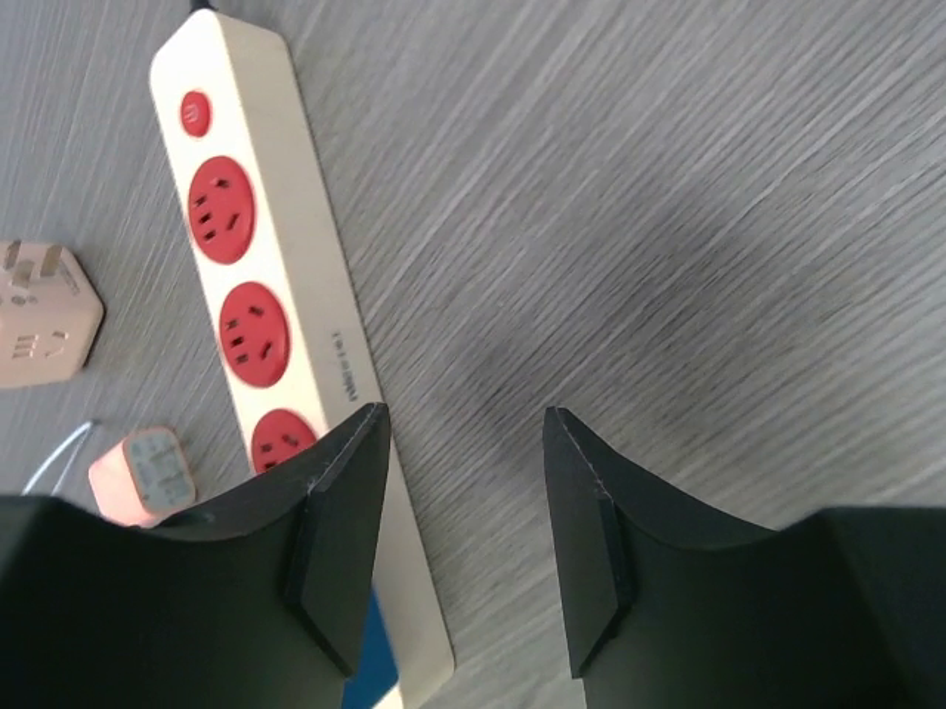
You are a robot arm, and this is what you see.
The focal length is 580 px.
Tell me whether the jaws would still fall short of the white adapter near <50, 306> once pushed 0.3 meters along their axis. True or false? false
Left or right: which way must the jaws travel to line up with the white adapter near <50, 306>? left
